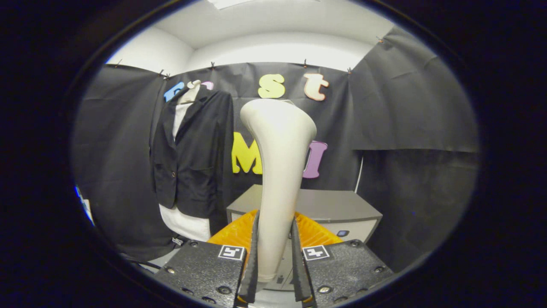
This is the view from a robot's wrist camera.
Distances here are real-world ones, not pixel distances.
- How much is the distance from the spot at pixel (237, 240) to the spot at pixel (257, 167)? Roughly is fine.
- around 32 inches
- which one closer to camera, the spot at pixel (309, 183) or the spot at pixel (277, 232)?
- the spot at pixel (277, 232)
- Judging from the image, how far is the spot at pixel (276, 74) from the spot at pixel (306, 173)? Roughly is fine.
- around 33 inches
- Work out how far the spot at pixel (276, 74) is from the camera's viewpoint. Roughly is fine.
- around 33 inches
